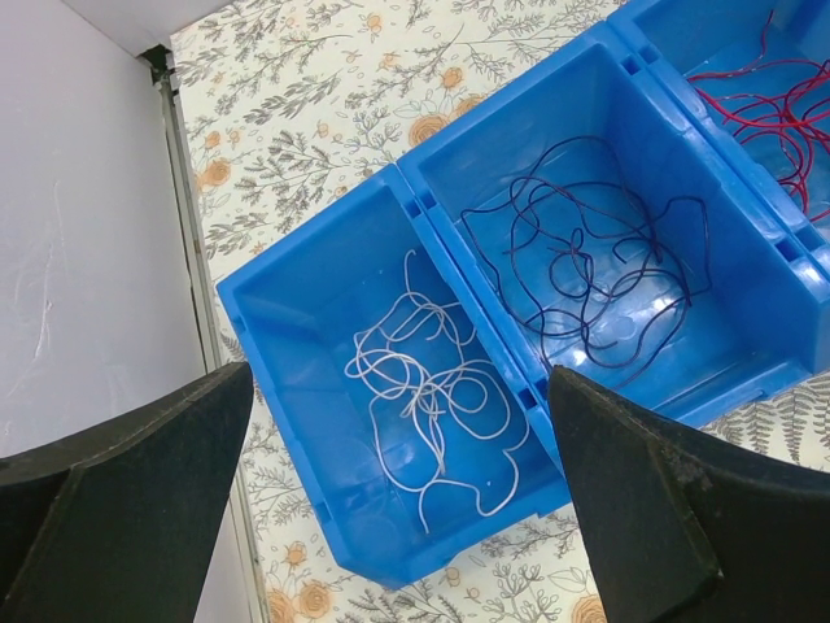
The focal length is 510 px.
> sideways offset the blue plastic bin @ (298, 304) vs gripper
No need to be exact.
87 mm left, approximately.
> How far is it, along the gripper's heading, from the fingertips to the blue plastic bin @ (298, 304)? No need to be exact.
Looks like 192 mm.
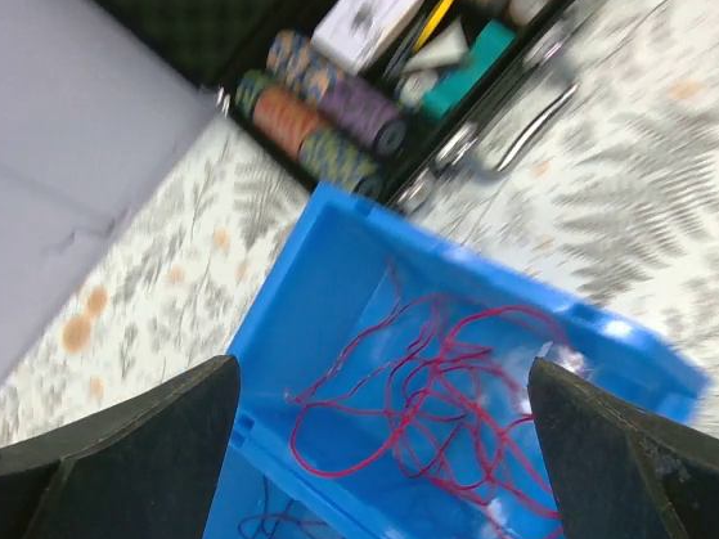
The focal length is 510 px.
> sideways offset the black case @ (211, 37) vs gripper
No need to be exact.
155 mm left, approximately.
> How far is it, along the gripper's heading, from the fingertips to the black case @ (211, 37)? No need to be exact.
Looks like 378 mm.
